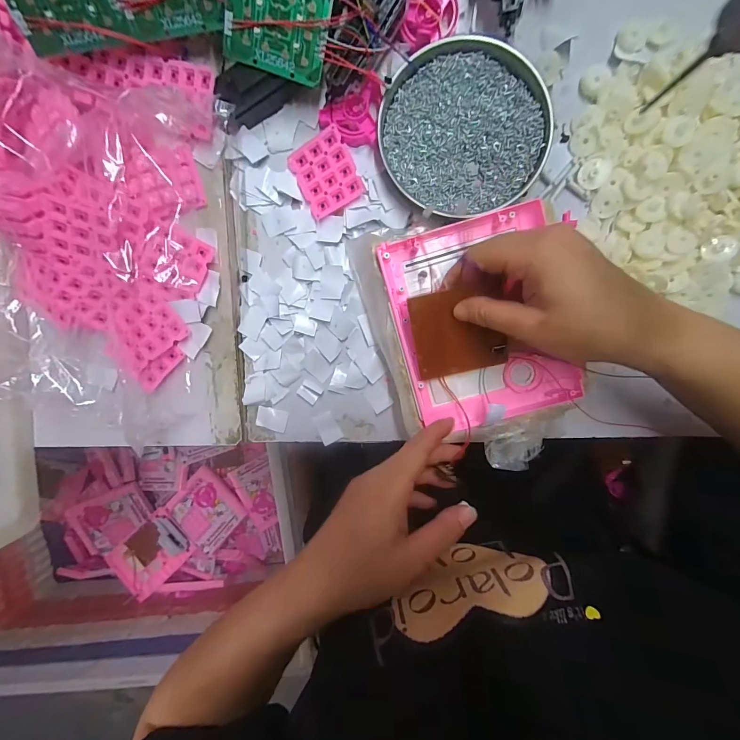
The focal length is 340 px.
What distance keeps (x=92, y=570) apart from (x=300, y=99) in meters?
1.124

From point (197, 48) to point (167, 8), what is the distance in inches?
1.37

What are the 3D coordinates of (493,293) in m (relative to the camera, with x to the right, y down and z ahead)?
(0.095, -0.059, 0.265)

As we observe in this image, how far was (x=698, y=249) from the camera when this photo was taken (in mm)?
293

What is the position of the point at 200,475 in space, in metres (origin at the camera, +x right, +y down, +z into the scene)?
(-0.400, 0.249, 0.811)

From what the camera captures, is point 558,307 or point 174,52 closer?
point 558,307

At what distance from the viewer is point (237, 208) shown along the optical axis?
311mm

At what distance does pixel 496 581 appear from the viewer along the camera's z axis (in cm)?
22.0

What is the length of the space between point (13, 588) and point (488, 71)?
1.395 metres

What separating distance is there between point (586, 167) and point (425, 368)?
0.219m

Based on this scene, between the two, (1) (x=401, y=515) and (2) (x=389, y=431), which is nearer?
(1) (x=401, y=515)

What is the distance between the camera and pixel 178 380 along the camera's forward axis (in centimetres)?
31.9

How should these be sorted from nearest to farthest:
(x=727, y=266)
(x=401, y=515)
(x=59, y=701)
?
(x=401, y=515) → (x=727, y=266) → (x=59, y=701)

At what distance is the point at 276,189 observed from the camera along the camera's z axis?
0.307 m

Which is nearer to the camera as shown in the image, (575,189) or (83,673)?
(575,189)

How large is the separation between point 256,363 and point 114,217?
16.1 centimetres

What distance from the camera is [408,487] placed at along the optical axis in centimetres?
24.2

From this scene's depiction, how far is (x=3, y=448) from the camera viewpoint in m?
0.319

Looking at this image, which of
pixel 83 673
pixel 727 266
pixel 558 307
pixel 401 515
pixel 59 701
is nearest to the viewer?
pixel 558 307

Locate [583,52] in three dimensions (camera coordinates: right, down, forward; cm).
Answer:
(18.0, -26.7, 29.0)

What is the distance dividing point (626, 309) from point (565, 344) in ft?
0.117

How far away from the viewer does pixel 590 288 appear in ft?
0.625

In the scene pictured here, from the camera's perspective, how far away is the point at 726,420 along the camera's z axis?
0.226 m
